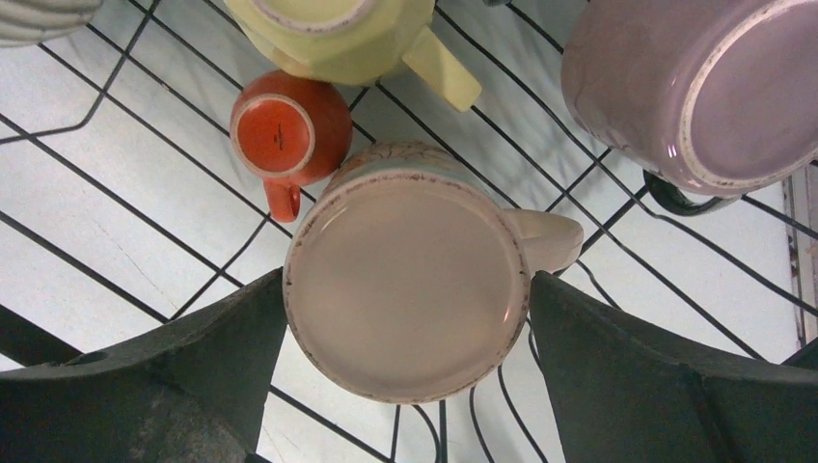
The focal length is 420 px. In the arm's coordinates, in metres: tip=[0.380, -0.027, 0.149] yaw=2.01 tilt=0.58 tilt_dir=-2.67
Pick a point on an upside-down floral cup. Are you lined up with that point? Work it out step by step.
Upside-down floral cup: pixel (405, 290)
Going straight down, the gripper lands at: (408, 278)
Offset right in the picture ≈ -0.001 m
Offset up in the picture ≈ 0.008 m, ignoring height (the point only appears below the landing spot because of the viewpoint)
Picture right, in the arm's axes = (cos(yaw), sin(yaw)) = (cos(2.01), sin(2.01)) = (-0.425, 0.905)
Picture up, in the arm's axes = (-sin(yaw), cos(yaw)) = (-0.905, -0.425)
Move = offset right * picture right + offset up * picture up = -0.001 * (-0.425, 0.905) + 0.008 * (-0.905, -0.425) = (-0.007, -0.004) m
New position = tip + move = (0.380, -0.027) + (-0.007, -0.004) = (0.373, -0.031) m
Length of the move = sqrt((-0.007)^2 + (-0.004)^2) = 0.008 m
Lined up (within 0.02 m)? 0.008 < 0.02, so yes
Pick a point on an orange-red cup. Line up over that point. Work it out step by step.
Orange-red cup: pixel (284, 135)
Going straight down, the gripper lands at: (408, 278)
Offset right in the picture ≈ -0.061 m
Offset up in the picture ≈ 0.044 m
Picture right, in the arm's axes = (cos(yaw), sin(yaw)) = (cos(2.01), sin(2.01)) = (-0.425, 0.905)
Picture up, in the arm's axes = (-sin(yaw), cos(yaw)) = (-0.905, -0.425)
Move = offset right * picture right + offset up * picture up = -0.061 * (-0.425, 0.905) + 0.044 * (-0.905, -0.425) = (-0.014, -0.074) m
New position = tip + move = (0.380, -0.027) + (-0.014, -0.074) = (0.366, -0.101) m
Length of the move = sqrt((-0.014)^2 + (-0.074)^2) = 0.075 m
Already lined up (within 0.02 m)? 0.075 >= 0.02, so no
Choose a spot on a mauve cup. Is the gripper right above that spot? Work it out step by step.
Mauve cup: pixel (704, 87)
Going straight down, the gripper lands at: (408, 278)
Offset right in the picture ≈ 0.103 m
Offset up in the picture ≈ 0.066 m
Picture right, in the arm's axes = (cos(yaw), sin(yaw)) = (cos(2.01), sin(2.01)) = (-0.425, 0.905)
Picture up, in the arm's axes = (-sin(yaw), cos(yaw)) = (-0.905, -0.425)
Move = offset right * picture right + offset up * picture up = 0.103 * (-0.425, 0.905) + 0.066 * (-0.905, -0.425) = (-0.104, 0.065) m
New position = tip + move = (0.380, -0.027) + (-0.104, 0.065) = (0.276, 0.038) m
Length of the move = sqrt((-0.104)^2 + 0.065^2) = 0.123 m
Lined up (within 0.02 m)? 0.123 >= 0.02, so no
